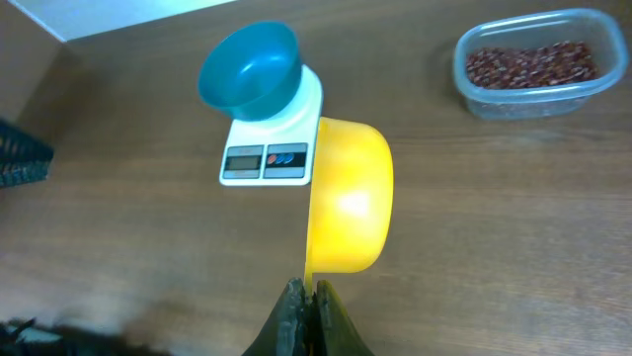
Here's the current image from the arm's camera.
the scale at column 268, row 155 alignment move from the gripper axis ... Left 7.2 cm, then down 10.4 cm.
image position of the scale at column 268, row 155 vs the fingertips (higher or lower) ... Higher.
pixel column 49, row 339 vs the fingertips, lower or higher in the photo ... Lower.
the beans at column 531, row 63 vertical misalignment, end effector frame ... Up 3.6 cm.
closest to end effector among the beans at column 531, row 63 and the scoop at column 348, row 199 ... The scoop.
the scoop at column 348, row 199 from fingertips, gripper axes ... Right 1.1 cm, then up 2.3 cm, then forward 1.8 cm.
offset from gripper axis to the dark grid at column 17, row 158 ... Left 26.0 cm, then down 2.9 cm.
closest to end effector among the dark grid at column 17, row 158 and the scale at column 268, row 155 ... The dark grid.
